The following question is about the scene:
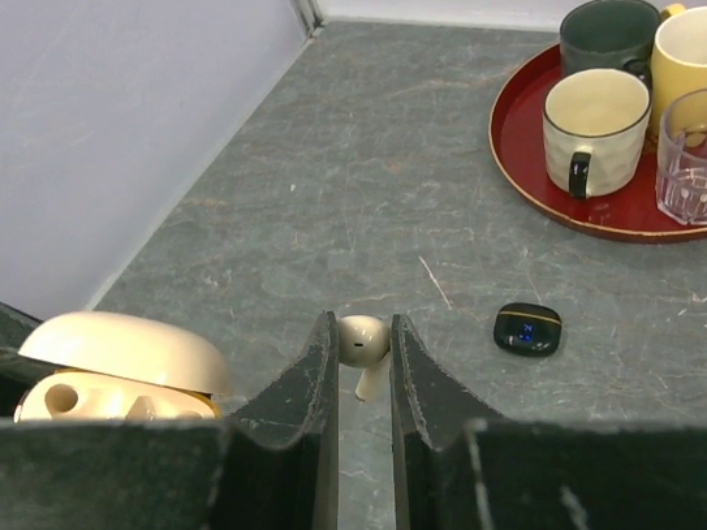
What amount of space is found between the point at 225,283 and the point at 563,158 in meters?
0.370

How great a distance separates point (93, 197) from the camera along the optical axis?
0.656 metres

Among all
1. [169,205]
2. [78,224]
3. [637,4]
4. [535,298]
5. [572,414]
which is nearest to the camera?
[572,414]

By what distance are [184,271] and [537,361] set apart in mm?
402

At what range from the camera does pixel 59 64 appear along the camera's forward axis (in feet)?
1.907

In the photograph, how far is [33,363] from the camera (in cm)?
15.2

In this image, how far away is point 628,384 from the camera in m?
0.381

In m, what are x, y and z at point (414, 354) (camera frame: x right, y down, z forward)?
(0.013, 0.019, 0.110)

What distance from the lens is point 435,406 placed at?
3.24 inches

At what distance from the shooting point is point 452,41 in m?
0.686

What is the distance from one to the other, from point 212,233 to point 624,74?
1.537 ft

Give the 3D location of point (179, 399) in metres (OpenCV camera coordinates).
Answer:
(-0.044, 0.034, 0.132)

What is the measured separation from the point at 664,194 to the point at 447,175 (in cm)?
21.4

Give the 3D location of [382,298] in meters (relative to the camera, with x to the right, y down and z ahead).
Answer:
(0.028, 0.033, 0.495)

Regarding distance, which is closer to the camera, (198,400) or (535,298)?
(198,400)

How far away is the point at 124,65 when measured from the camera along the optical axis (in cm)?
64.2

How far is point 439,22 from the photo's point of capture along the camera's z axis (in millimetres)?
724

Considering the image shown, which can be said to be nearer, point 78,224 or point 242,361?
point 242,361

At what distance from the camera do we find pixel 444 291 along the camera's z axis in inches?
18.82

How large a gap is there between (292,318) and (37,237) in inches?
13.39

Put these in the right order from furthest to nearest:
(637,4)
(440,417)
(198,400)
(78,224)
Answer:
(78,224) → (637,4) → (198,400) → (440,417)

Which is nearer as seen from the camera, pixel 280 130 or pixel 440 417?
pixel 440 417

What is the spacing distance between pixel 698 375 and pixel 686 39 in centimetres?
29.0
